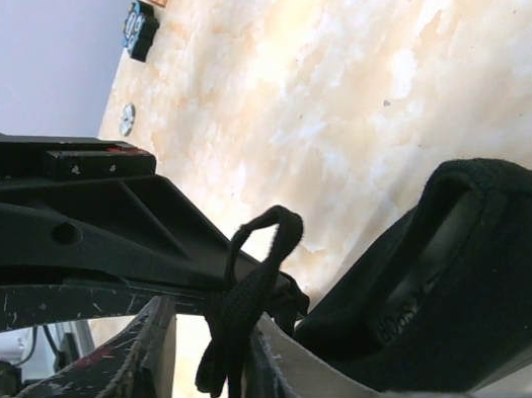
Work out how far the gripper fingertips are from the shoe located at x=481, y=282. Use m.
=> 0.085
